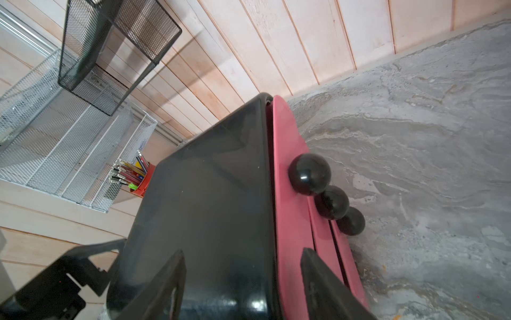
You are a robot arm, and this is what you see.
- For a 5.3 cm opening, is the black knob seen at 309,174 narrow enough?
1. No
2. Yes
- 2
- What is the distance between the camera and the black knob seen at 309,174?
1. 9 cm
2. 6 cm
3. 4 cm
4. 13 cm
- 4
